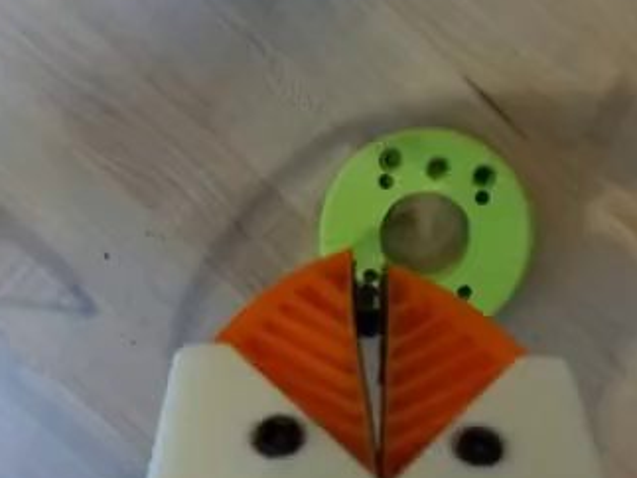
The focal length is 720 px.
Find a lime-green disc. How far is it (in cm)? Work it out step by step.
Location: (421, 164)
Endpoints: (333, 183), (530, 239)
Size in pixels = sqrt((530 - 333)**2 + (239 - 183)**2) = 205 px
Actual size ~ 8.5 cm
Depth = focal length * actual size / size in pixels = 720 * 8.5 / 205 = 29.9 cm
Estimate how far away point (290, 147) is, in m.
0.32
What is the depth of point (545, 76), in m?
0.31
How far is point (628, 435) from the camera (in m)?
0.33
